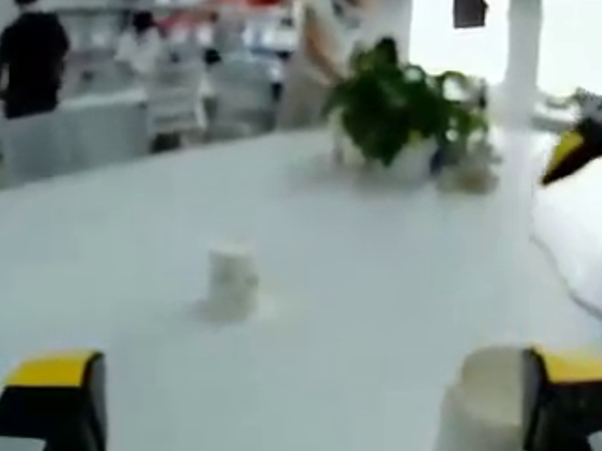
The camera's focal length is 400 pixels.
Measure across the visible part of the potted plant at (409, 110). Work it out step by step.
Actual size ≈ 23.4 cm
Endpoints: (383, 167), (426, 74)
Size in the image = √((426 − 383)² + (167 − 74)²) = 102 px
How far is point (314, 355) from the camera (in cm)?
38.4
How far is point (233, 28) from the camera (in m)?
5.32
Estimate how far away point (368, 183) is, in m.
0.93
